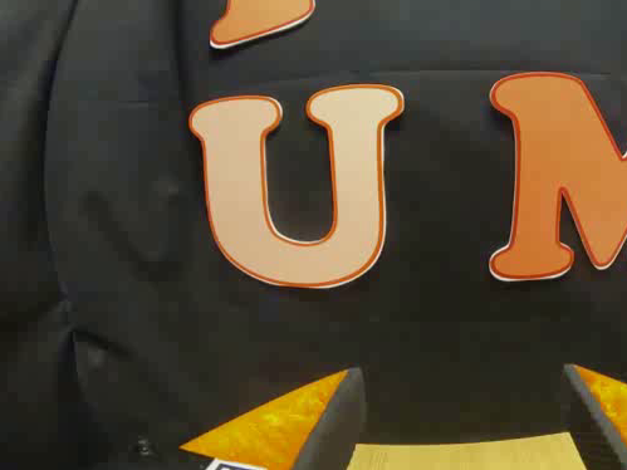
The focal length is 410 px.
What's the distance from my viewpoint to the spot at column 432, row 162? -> The spot at column 432, row 162 sits about 48.5 centimeters away.
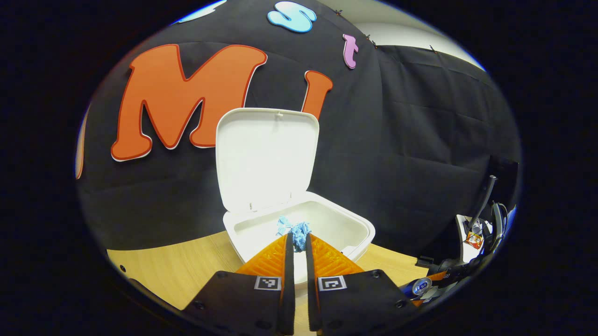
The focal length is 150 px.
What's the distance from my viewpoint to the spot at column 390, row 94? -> The spot at column 390, row 94 sits about 63.0 centimeters away.
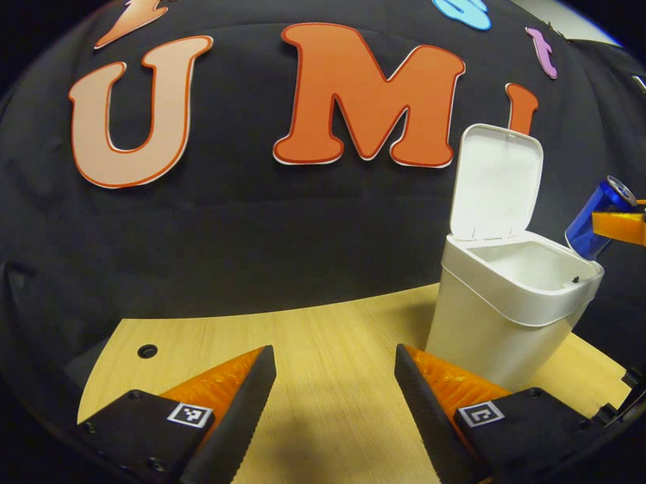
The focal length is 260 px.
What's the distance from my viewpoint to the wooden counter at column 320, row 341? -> The wooden counter at column 320, row 341 sits about 49.9 centimeters away.
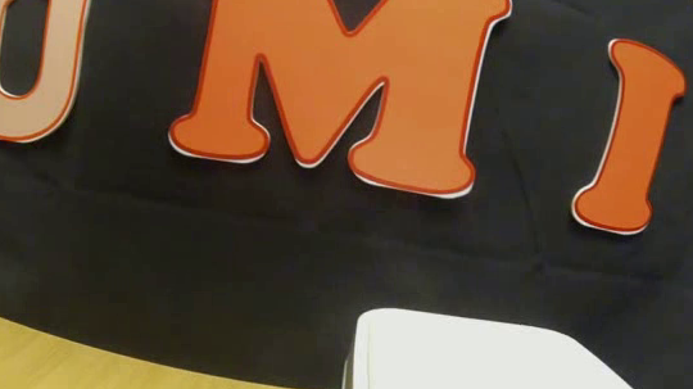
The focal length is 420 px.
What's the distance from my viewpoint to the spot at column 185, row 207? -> The spot at column 185, row 207 sits about 46.1 centimeters away.
